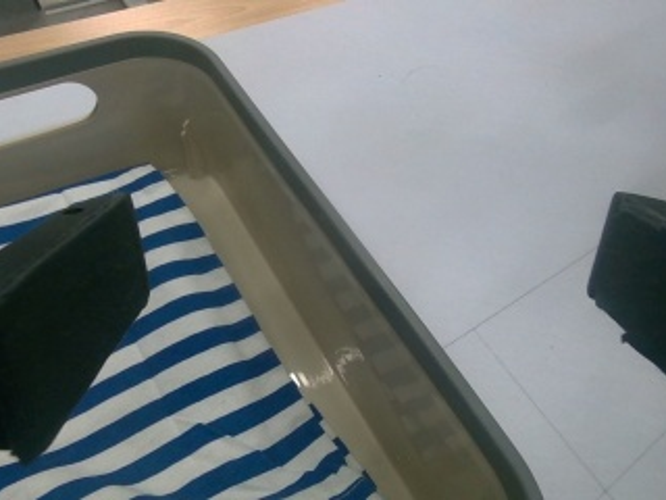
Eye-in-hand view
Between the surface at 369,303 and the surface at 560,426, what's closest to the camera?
surface at 369,303
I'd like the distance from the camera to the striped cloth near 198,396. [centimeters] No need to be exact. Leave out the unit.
18
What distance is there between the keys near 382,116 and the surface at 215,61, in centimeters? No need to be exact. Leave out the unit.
Can't see any keys.
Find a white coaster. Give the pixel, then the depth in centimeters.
Not in this picture.
